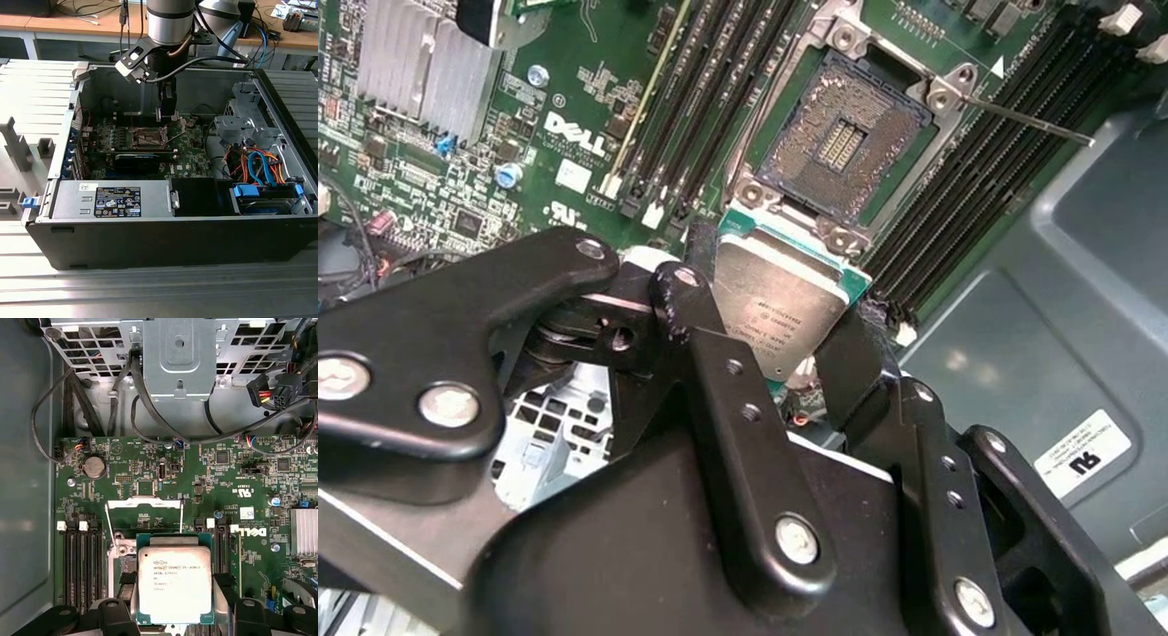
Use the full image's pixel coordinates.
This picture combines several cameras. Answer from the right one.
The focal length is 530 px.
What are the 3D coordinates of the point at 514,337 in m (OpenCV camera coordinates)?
(-0.038, 0.004, 0.087)

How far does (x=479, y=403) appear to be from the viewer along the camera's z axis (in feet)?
0.212

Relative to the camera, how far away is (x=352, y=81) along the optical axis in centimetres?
20.8

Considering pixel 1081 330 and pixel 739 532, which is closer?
pixel 739 532

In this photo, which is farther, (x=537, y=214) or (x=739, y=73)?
(x=537, y=214)

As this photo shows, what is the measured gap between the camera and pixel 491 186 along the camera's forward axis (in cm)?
23.3

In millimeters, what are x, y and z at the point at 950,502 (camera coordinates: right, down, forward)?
(35, 31, 87)

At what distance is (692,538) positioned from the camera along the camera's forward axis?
0.213 feet

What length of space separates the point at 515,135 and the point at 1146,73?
0.839ft

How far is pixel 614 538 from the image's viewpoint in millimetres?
60

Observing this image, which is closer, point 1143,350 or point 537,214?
point 1143,350

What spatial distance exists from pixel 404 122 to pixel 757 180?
14.9 cm

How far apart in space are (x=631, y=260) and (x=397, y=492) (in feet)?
0.253

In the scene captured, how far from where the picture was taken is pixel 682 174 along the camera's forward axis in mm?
226

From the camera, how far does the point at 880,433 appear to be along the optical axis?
114mm

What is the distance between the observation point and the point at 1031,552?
3.80 inches

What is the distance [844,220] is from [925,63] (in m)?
0.070
